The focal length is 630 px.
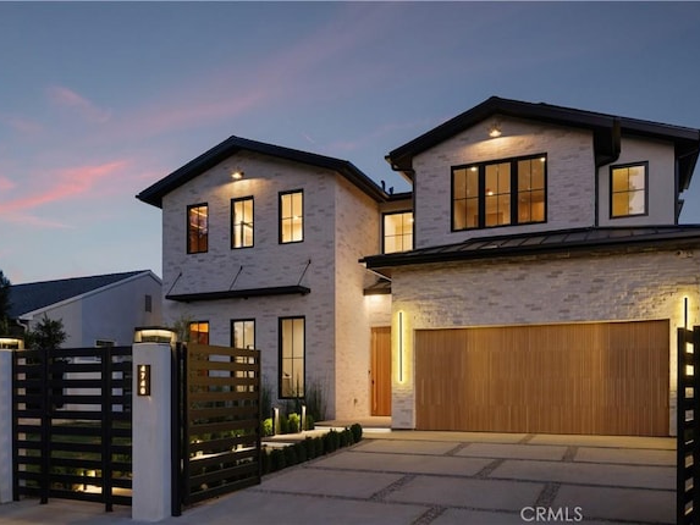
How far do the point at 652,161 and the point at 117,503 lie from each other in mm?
13109

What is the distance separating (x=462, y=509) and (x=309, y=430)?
730 cm

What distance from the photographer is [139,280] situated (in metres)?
23.3

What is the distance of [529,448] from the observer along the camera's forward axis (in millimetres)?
10615

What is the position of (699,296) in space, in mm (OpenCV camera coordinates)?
(6434, 619, 11616)

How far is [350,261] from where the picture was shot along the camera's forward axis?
56.0 ft

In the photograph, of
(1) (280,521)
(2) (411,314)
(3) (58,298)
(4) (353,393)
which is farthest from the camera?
(3) (58,298)

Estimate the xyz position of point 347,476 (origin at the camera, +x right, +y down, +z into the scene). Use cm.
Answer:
(-3, 287, 848)

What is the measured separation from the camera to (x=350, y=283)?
55.8ft

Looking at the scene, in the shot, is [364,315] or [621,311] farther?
[364,315]

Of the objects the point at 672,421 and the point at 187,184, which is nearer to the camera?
the point at 672,421

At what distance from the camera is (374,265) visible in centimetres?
1428

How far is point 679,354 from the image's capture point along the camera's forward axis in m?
5.20

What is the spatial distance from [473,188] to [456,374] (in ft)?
15.5

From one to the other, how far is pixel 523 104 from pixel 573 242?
4120 mm

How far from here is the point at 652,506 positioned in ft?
21.5

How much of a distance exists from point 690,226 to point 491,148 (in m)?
4.83

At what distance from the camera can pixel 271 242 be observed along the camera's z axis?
17128 millimetres

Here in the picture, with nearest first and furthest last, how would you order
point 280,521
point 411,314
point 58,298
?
point 280,521
point 411,314
point 58,298

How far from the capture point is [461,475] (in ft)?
27.5

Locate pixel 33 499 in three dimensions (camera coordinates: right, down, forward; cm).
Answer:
(-368, 276, 740)

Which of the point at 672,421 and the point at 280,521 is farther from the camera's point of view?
the point at 672,421

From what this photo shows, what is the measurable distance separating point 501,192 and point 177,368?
10.4 m
